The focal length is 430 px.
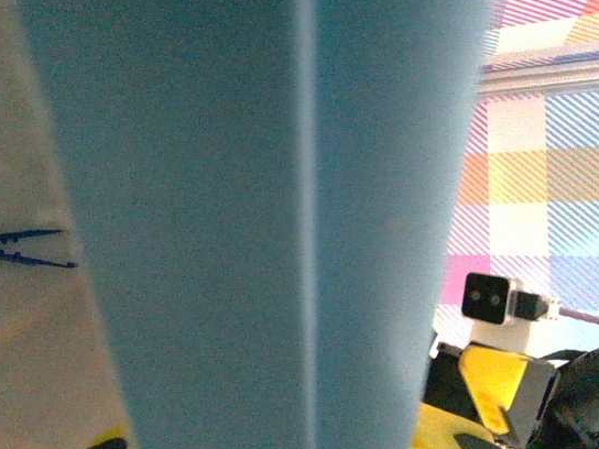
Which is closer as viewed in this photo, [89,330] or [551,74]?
[89,330]

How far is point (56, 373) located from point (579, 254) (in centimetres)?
74.7

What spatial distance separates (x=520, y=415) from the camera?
0.282 metres

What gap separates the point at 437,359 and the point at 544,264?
1.460 ft

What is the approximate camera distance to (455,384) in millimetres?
359

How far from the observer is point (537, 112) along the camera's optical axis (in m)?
0.735

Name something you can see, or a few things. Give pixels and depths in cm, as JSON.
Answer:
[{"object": "table", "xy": [1, 378], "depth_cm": 27.0}]

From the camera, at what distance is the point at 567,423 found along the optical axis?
0.368 meters

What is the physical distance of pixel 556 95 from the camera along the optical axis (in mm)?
727

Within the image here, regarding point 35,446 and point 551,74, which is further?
point 551,74

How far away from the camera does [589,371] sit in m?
0.365

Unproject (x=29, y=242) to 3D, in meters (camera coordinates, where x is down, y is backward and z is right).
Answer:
(0.013, -0.288, -0.186)

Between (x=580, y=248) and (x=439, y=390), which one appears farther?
(x=580, y=248)

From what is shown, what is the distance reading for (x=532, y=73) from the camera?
71.6 cm

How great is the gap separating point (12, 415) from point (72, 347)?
0.195 ft

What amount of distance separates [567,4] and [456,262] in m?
0.412

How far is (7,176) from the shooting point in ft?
0.896

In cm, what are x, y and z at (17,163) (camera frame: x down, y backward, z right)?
(-4.1, -28.0, -19.0)
